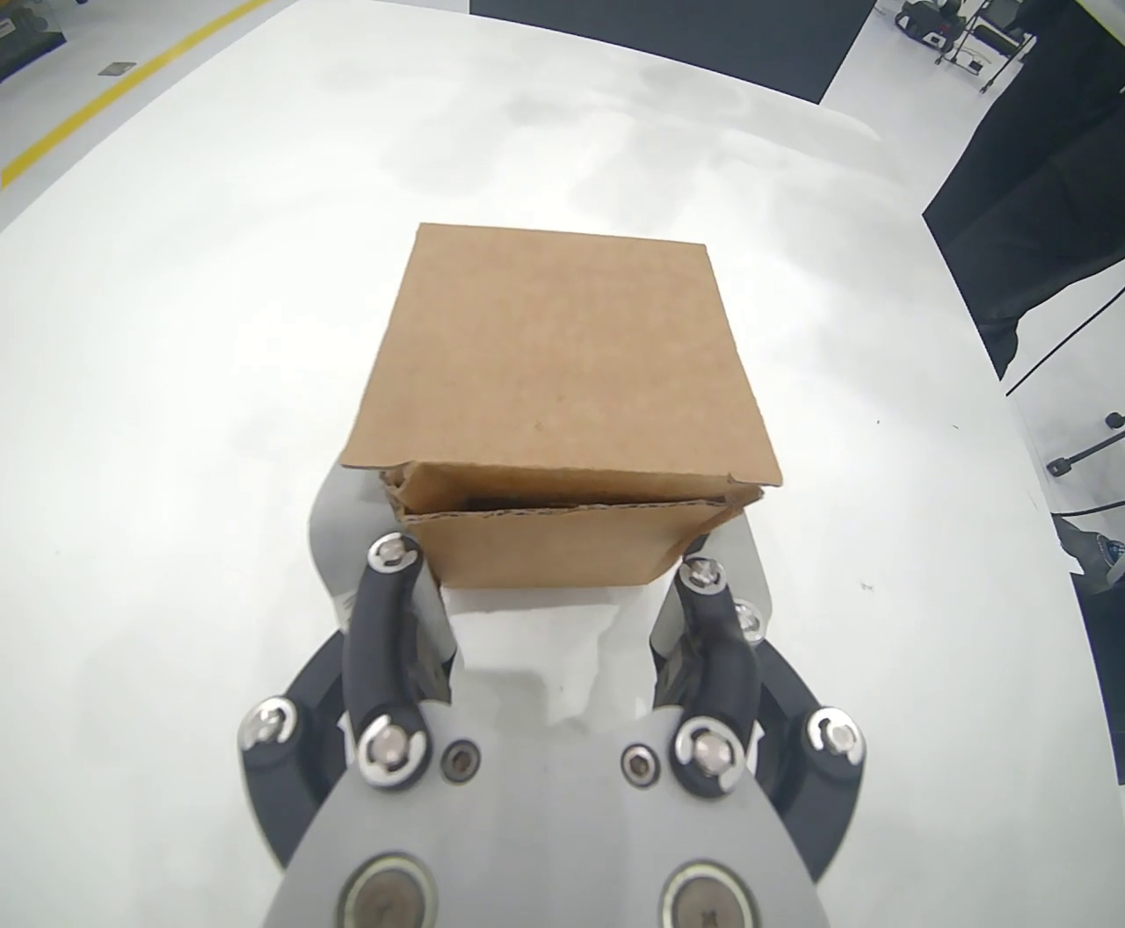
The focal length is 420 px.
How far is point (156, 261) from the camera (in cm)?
19.7
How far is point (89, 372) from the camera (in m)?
0.167
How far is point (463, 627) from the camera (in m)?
0.145
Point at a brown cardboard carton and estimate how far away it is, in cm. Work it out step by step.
Position in the image: (560, 416)
Endpoints: (362, 400), (763, 424)
Apparent size = √((763 − 362)² + (424 − 400)²) = 402 px
Real size ≈ 8.3 cm
Distance from the camera = focal length × real size / apparent size = 420 × 8.3 / 402 = 8.7 cm
